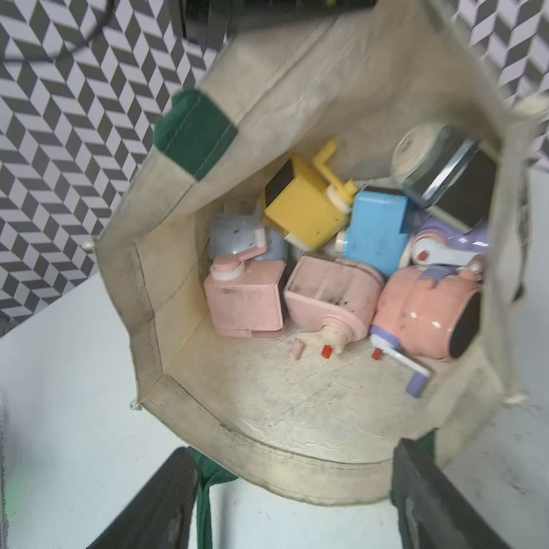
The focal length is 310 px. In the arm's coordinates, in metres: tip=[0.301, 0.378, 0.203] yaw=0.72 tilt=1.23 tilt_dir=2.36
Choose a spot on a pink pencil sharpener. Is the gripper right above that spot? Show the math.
Pink pencil sharpener: at (332, 290)
Going straight down, the gripper lands at: (315, 535)
Offset right in the picture ~ 0.039 m
Offset up in the picture ~ 0.158 m
Picture right, in the arm's axes = (cos(yaw), sin(yaw)) = (cos(0.72), sin(0.72)) = (0.752, 0.659)
Picture up, in the arm's axes = (-sin(yaw), cos(yaw)) = (-0.659, 0.752)
Move = offset right * picture right + offset up * picture up = 0.039 * (0.752, 0.659) + 0.158 * (-0.659, 0.752) = (-0.075, 0.145) m
Target = tip + move = (0.301, 0.378) + (-0.075, 0.145) = (0.226, 0.523) m
Distance to move = sqrt((-0.075)**2 + 0.145**2) = 0.163 m
Lined up (within 0.02 m)? 0.163 >= 0.02, so no
